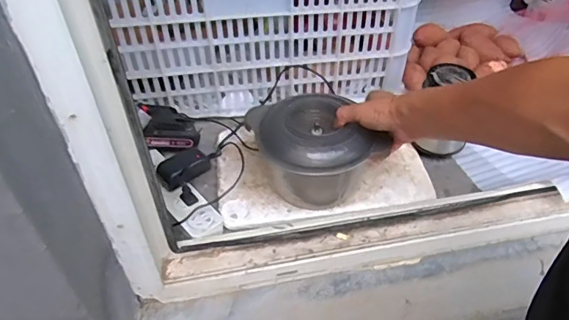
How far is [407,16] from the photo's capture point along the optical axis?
2.575ft

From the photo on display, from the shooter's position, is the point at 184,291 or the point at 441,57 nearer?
the point at 184,291

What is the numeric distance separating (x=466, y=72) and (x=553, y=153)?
0.350 meters

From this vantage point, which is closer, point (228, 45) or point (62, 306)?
point (62, 306)

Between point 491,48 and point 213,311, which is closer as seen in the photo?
point 213,311

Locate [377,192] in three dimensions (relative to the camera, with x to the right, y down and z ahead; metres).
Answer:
(0.142, 0.050, 0.704)

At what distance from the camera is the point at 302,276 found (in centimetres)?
63.9

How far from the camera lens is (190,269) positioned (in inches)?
24.74

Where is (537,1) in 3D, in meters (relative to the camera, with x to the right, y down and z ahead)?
(0.572, -0.359, 1.031)

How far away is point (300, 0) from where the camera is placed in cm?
74.3

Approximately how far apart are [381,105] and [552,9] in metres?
0.686

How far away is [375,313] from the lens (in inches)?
24.12

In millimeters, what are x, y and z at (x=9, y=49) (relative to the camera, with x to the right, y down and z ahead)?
(-198, -80, 363)

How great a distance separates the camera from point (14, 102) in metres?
0.358

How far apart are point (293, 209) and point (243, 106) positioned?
258mm

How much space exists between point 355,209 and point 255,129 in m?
0.184

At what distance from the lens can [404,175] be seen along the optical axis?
72.7cm

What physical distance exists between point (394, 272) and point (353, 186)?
0.143 m

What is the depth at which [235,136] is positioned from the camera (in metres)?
0.771

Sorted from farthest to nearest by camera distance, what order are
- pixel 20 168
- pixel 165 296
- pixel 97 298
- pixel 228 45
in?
pixel 228 45, pixel 165 296, pixel 97 298, pixel 20 168

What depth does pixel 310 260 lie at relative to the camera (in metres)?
0.634

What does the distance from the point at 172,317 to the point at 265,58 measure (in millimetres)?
432

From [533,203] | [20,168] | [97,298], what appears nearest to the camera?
[20,168]
